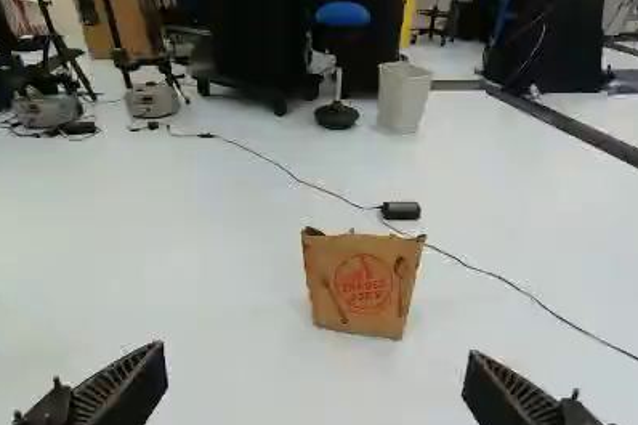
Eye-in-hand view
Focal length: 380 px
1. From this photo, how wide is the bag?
~0.33 m
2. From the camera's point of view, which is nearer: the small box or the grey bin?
the small box
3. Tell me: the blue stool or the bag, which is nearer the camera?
the bag
